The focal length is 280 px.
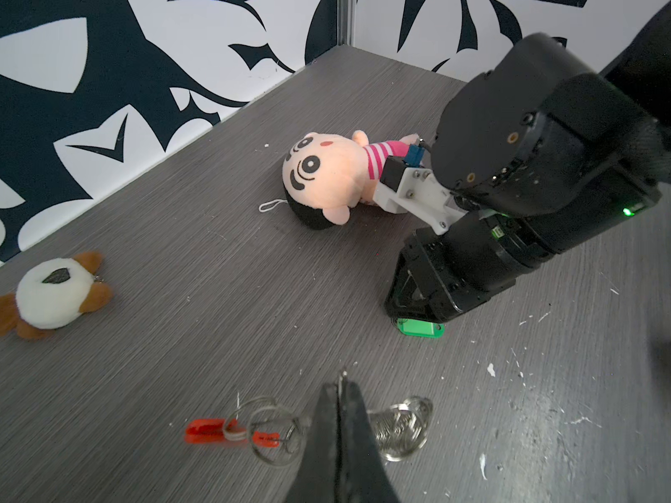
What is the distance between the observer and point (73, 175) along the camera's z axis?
389mm

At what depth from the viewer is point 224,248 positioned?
1.164 ft

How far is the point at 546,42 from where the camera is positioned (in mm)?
112

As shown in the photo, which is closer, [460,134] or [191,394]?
[460,134]

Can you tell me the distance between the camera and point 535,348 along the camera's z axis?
29.0 cm

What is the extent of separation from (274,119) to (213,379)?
414 mm

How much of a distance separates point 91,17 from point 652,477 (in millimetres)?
718

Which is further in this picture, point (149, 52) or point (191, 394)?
point (149, 52)

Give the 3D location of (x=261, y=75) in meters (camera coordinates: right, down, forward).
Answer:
(-0.153, -0.344, 0.574)

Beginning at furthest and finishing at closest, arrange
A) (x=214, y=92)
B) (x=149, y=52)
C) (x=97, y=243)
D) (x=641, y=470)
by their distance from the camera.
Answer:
(x=214, y=92), (x=149, y=52), (x=97, y=243), (x=641, y=470)

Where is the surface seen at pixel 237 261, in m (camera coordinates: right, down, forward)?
(-0.119, 0.010, 0.344)

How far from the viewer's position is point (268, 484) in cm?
23.2

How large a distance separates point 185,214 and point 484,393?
1.326 ft

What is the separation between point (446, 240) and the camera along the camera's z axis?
0.224m

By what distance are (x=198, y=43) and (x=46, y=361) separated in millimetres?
451

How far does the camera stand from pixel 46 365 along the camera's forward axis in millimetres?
281

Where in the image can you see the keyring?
(273, 431)

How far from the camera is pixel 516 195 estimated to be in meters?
0.131
